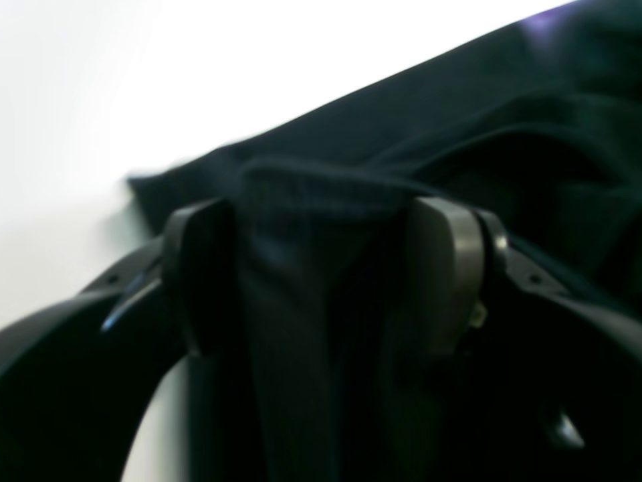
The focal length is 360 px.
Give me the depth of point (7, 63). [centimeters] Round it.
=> 15 centimeters
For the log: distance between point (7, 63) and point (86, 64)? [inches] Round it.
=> 1 inch
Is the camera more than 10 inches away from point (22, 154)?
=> no
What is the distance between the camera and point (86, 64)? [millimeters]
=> 159 millimeters
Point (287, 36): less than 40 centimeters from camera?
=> yes
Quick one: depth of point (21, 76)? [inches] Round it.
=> 6 inches
